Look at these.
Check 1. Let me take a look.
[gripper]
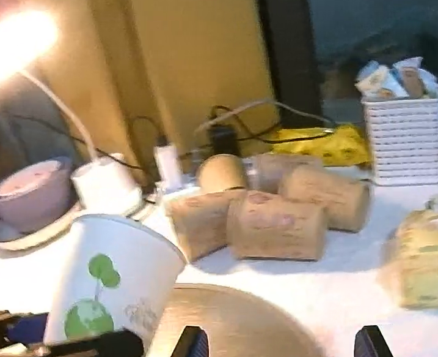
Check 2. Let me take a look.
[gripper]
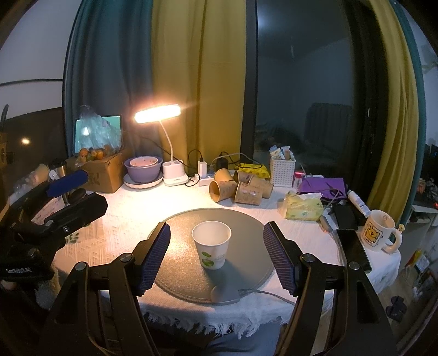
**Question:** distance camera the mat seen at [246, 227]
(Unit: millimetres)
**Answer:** 443mm

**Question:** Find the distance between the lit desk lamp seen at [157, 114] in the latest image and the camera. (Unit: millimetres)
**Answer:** 498mm

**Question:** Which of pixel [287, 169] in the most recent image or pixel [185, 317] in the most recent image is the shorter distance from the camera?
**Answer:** Pixel [185, 317] in the most recent image

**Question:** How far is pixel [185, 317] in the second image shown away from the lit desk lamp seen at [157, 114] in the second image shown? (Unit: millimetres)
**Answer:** 552mm

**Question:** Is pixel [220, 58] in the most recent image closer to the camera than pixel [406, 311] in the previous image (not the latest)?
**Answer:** No

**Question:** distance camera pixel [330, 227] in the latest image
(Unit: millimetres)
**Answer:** 388mm

